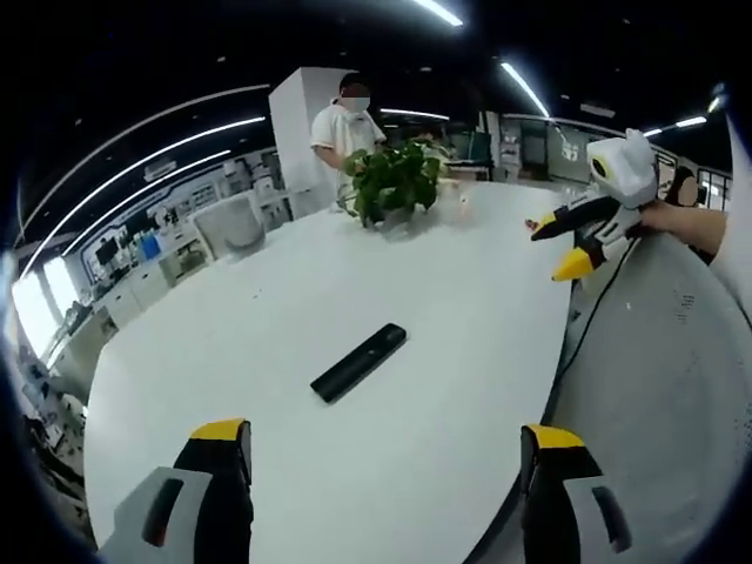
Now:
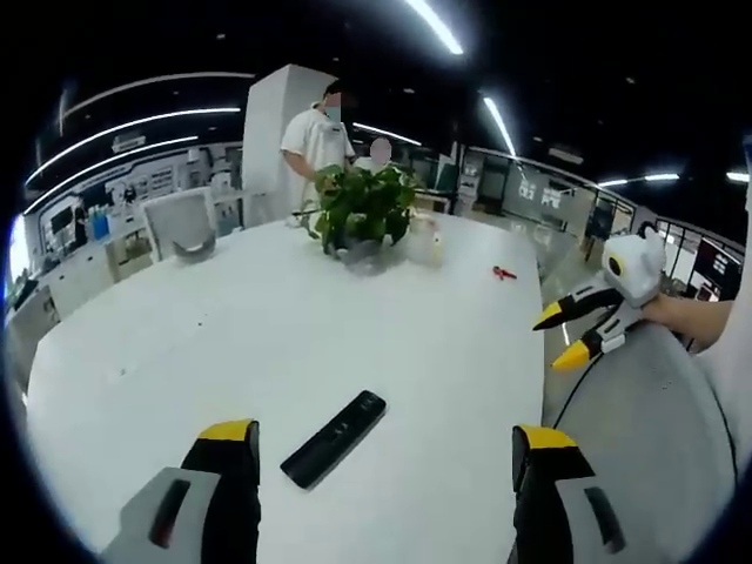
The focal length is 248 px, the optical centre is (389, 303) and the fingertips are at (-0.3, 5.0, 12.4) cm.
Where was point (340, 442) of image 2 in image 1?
[363, 365]
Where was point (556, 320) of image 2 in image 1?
[553, 230]
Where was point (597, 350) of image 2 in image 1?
[600, 257]
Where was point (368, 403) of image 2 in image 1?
[391, 333]
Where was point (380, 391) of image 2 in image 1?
[402, 324]
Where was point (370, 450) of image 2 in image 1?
[391, 370]
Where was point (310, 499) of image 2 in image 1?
[332, 412]
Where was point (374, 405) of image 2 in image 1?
[396, 335]
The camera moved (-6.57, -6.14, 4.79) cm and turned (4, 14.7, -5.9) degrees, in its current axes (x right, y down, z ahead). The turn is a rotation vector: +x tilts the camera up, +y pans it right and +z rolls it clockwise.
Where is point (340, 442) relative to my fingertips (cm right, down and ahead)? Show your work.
In image 1: (363, 365)
Lens distortion: too large to triangulate
Depth by eye ≈ 23.7 cm
Right of the camera ≈ -5.3 cm
Down from the camera ≈ 15.1 cm
From the fingertips = (right, down, depth) - fingertips = (-5.3, 15.1, 23.7) - (-0.3, 5.0, 12.4) = (-5.0, 10.1, 11.3) cm
Would closing now pinch that exact spot? no
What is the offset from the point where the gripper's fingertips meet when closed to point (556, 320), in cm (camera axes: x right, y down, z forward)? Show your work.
In image 1: (553, 230)
Lens distortion: large, but it mostly cancels out here
Corrected for the turn = (553, 230) rotated by (-4, -14.7, 5.9) degrees = (476, 268)
Shift in x = 476 - 556 = -80 px
Pixels from centre = 476 - 389 = 87 px
Depth = (focal length · move right - pixels from centre · move ahead) / shift = (248 · (-6.57) - 87 · 4.79) / (-80) = (-1629.36 - 416.73) / (-80) = -2046.09 / (-80) = 25.6 cm
Right of the camera ≈ 20.7 cm
Down from the camera ≈ 2.0 cm
From the fingertips = (right, down, depth) - fingertips = (20.7, 2.0, 25.6) - (-0.3, 5.0, 12.4) = (21.0, -3.0, 13.2) cm
Would closing now pinch that exact spot? no
